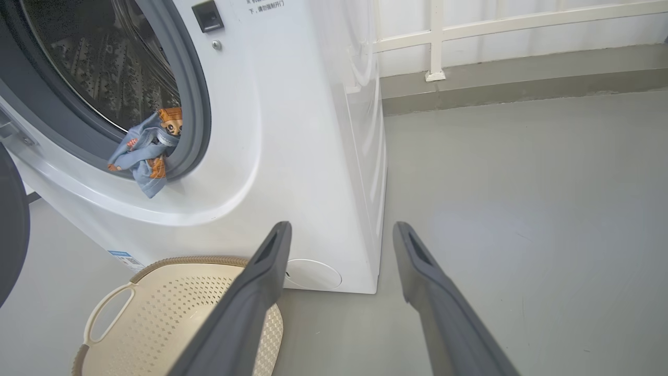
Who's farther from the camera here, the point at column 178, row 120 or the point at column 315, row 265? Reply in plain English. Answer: The point at column 315, row 265, I'd say.
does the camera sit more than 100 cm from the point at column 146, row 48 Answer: nope
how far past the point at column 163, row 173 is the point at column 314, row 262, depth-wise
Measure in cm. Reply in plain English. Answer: Roughly 8.8 cm.
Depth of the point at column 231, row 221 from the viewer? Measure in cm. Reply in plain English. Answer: Depth: 38.4 cm.
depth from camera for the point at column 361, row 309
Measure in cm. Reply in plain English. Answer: Around 46.8 cm.
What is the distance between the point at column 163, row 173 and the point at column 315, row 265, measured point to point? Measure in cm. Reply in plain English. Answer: Just about 26.6 cm.
